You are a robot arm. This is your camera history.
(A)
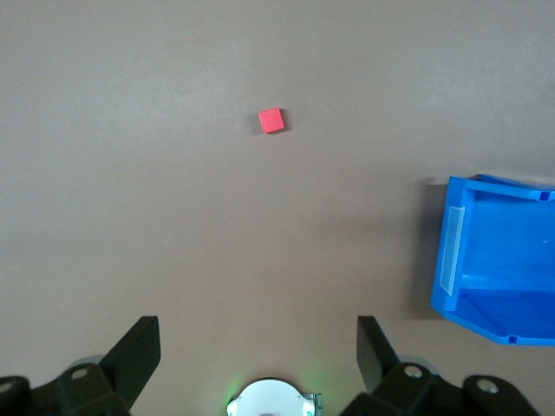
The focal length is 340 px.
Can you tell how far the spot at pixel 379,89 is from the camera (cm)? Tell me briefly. Close to 56.2 centimetres.
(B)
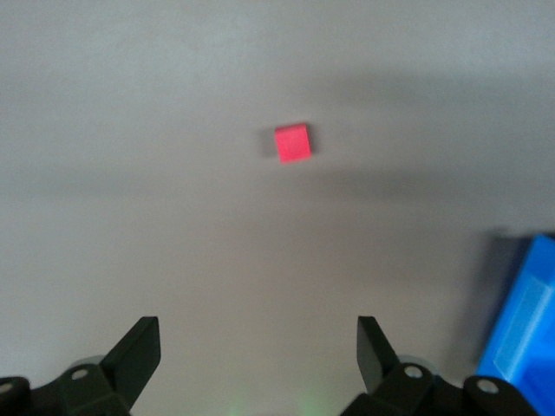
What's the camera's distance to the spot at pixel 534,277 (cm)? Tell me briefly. Roughly 40.0 centimetres.
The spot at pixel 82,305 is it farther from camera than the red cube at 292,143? yes
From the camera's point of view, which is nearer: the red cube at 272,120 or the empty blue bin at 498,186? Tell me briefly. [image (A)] Looks like the empty blue bin.
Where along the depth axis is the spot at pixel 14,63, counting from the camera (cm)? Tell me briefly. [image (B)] Roughly 37.2 centimetres from the viewpoint.
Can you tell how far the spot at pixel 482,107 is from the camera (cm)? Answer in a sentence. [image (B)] The depth is 36.6 centimetres.
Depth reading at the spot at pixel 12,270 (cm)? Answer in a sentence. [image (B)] It's roughly 48.6 centimetres from the lens.
